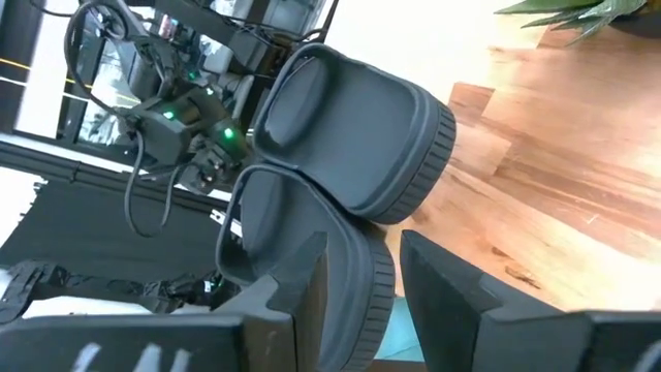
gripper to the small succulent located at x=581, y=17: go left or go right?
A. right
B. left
A
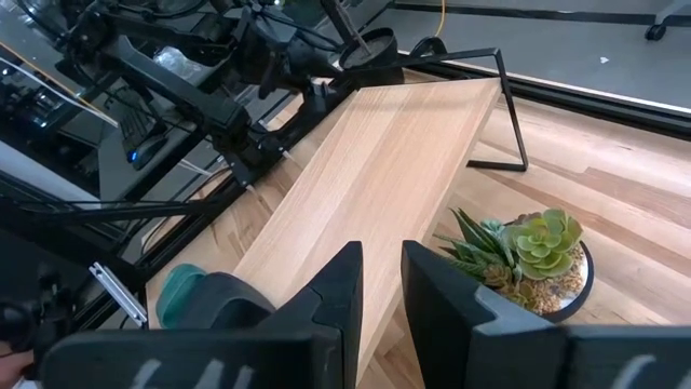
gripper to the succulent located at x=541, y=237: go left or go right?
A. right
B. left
A
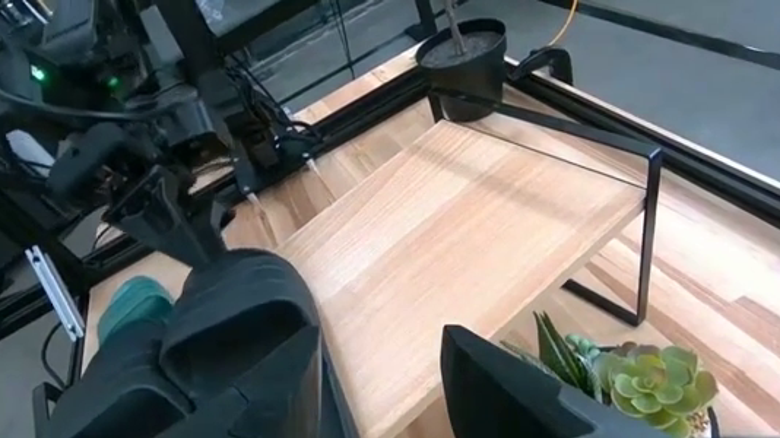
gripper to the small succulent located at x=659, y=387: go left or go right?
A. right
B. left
A
